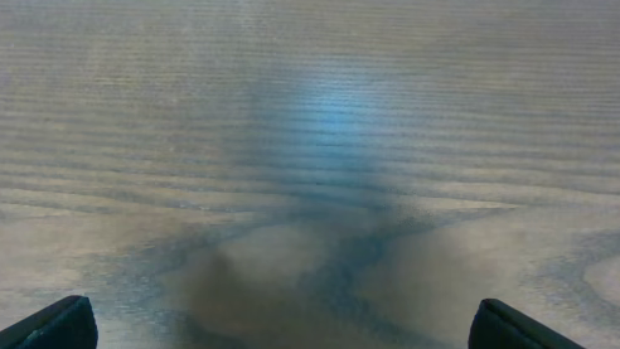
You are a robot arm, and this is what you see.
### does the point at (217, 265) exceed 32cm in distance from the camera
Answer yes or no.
No.

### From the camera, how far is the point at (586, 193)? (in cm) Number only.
21.9

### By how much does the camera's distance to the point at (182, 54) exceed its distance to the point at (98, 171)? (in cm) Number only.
3.6

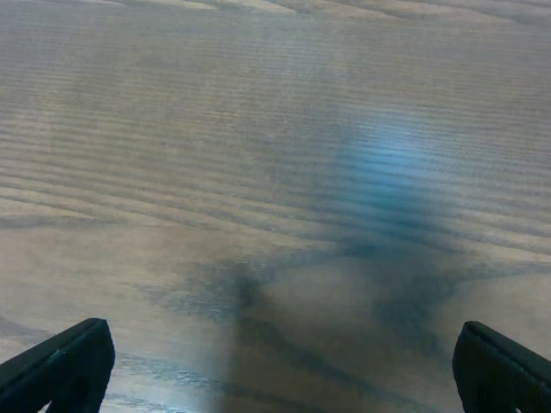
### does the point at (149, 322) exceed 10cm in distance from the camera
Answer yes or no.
Yes.

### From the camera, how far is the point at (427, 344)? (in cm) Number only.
17.6

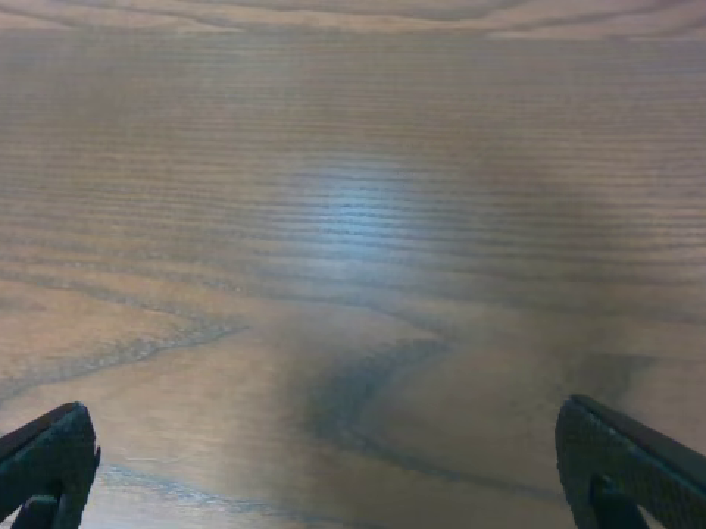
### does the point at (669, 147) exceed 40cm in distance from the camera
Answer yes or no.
No.

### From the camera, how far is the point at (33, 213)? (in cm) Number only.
21.2

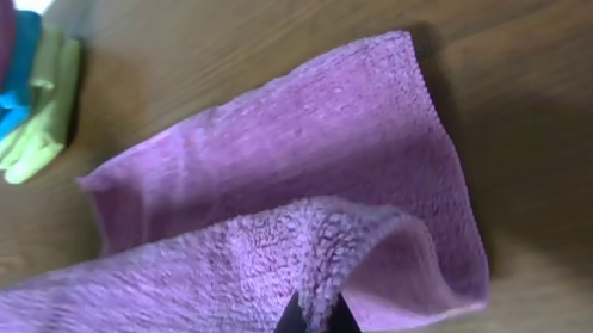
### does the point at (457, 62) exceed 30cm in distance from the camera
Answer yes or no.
No.

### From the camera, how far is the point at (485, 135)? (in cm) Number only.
15.5

